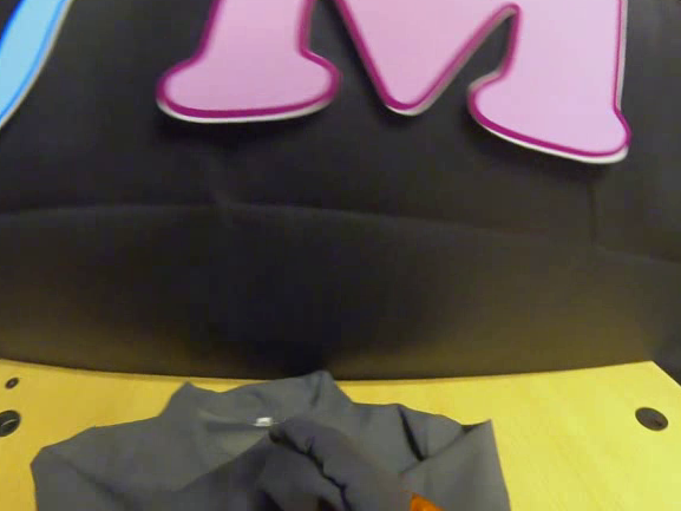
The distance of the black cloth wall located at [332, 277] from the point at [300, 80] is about 0.18 m.
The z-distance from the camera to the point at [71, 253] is 0.29 m.
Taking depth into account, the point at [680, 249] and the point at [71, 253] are 0.63 m apart.
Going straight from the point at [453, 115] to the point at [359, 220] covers 0.11 m.
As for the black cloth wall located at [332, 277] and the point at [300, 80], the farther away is the black cloth wall located at [332, 277].
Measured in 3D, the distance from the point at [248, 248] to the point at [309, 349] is 0.15 m.
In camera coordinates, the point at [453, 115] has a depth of 0.24 m.
